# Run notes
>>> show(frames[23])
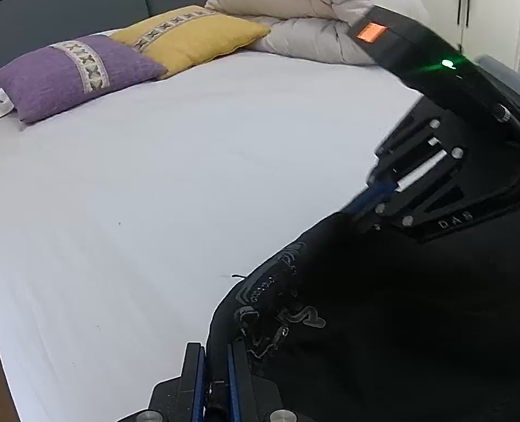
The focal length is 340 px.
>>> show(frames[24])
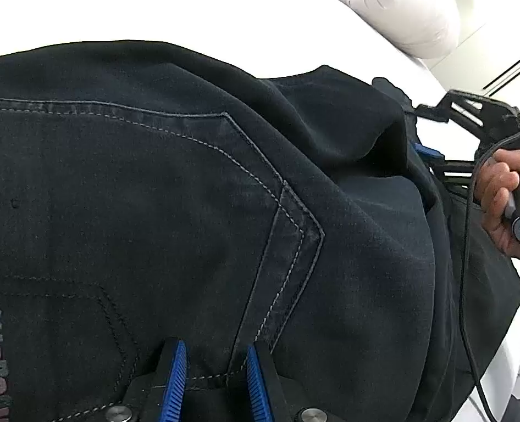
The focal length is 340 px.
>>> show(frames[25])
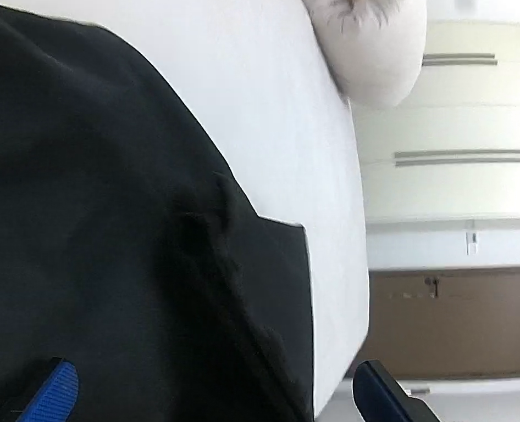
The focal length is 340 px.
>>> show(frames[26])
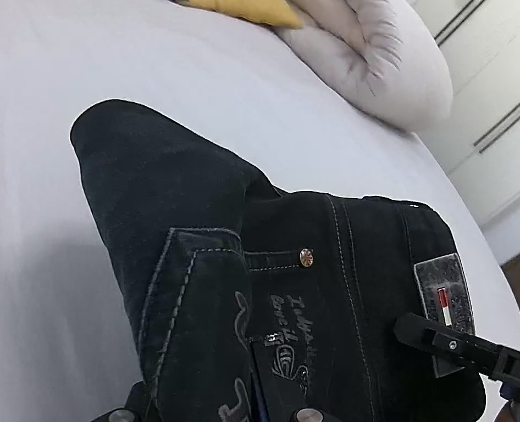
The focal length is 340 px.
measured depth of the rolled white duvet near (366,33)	92.7 cm
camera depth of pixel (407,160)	105.4 cm
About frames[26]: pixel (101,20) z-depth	49.4 cm
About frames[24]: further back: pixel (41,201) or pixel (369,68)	pixel (369,68)
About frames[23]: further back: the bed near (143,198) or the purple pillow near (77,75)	the purple pillow
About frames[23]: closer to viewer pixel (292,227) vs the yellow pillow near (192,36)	pixel (292,227)
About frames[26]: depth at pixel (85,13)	48.3 cm
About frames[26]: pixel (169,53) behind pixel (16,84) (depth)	24.0 cm
